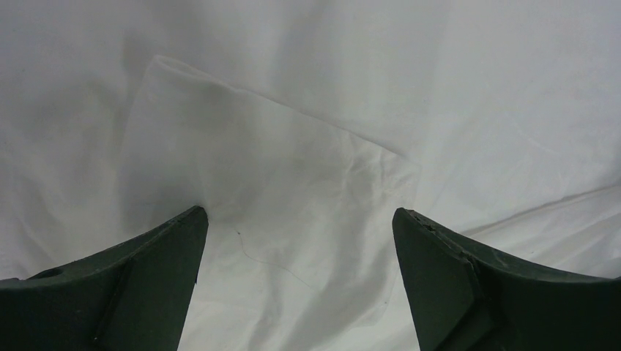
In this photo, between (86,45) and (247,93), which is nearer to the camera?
(86,45)

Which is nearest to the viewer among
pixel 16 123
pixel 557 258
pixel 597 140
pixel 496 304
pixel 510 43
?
pixel 496 304

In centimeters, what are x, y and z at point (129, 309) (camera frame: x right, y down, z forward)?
(-4.7, 3.5, 8.1)

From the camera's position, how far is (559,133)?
0.243m

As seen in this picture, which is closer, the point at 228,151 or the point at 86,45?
the point at 86,45

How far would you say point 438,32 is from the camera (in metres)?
0.165

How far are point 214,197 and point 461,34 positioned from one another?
157 millimetres

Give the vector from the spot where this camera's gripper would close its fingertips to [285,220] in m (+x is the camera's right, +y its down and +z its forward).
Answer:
(-0.010, 0.006, 0.024)

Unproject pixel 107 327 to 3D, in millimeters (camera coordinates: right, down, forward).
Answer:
(-47, 35, 72)

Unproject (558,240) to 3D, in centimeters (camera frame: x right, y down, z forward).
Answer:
(24.9, 6.5, 31.4)

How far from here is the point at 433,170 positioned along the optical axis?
0.666 feet

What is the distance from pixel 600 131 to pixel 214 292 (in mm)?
331

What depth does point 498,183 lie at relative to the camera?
0.237m

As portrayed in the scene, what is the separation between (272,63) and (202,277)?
115mm

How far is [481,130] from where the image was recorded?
207 mm

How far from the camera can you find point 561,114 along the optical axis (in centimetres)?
23.5

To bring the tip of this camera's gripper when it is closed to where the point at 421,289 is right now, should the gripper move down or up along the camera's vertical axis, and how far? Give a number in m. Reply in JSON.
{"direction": "down", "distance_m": 0.023}

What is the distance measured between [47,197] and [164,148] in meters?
0.048

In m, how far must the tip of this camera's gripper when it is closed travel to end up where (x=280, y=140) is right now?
0.037

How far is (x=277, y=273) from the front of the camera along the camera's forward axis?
0.611 feet

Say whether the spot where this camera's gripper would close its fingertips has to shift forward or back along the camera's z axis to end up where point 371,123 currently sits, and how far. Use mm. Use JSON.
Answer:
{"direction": "forward", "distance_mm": 21}

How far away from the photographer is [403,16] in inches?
6.07

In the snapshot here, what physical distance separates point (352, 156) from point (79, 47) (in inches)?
5.01

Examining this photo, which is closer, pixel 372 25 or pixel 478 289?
pixel 478 289

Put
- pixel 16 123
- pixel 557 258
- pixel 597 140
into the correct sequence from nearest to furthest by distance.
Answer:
1. pixel 16 123
2. pixel 597 140
3. pixel 557 258

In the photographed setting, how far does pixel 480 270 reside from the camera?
3.04 inches

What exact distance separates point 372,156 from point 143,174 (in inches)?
4.57
